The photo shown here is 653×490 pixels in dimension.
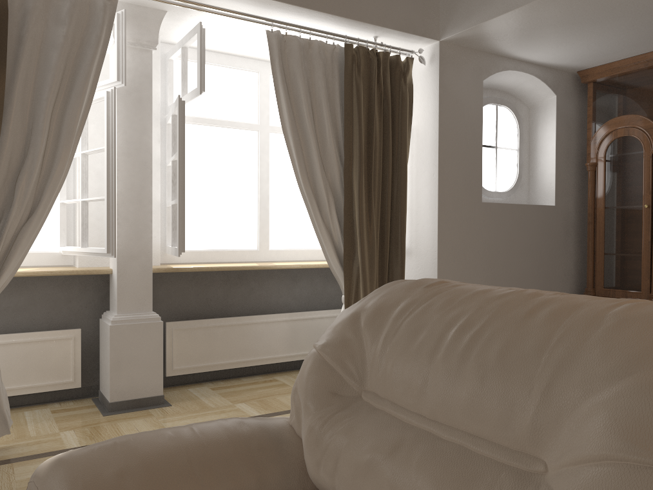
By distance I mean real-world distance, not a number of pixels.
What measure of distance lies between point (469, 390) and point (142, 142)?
9.26 ft

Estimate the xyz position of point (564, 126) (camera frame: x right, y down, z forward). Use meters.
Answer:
(1.87, -0.93, 4.49)

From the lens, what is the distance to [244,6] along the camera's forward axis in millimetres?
3240

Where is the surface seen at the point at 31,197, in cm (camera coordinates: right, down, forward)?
(-140, -23, 272)

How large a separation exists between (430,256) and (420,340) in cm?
280

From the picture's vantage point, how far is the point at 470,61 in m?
3.95

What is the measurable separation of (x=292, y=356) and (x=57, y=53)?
8.08 feet

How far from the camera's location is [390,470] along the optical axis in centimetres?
99

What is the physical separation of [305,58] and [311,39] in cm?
37

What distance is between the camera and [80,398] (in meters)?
3.47

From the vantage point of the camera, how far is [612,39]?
3.75m

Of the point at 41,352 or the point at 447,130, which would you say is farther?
the point at 447,130

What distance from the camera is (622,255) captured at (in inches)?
166

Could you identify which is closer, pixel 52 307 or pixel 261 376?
pixel 52 307

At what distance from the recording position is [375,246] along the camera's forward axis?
3.62m

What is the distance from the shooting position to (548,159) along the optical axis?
4496 mm

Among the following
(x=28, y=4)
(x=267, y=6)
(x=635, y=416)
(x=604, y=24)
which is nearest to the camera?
(x=635, y=416)

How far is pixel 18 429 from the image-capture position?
9.65ft

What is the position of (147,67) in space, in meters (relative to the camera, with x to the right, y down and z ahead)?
(-1.04, -1.03, 3.33)

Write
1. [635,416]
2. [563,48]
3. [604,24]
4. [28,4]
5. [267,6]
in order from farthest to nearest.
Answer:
1. [563,48]
2. [604,24]
3. [267,6]
4. [28,4]
5. [635,416]

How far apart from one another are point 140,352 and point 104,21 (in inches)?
70.3

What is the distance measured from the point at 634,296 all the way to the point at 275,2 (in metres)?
3.20
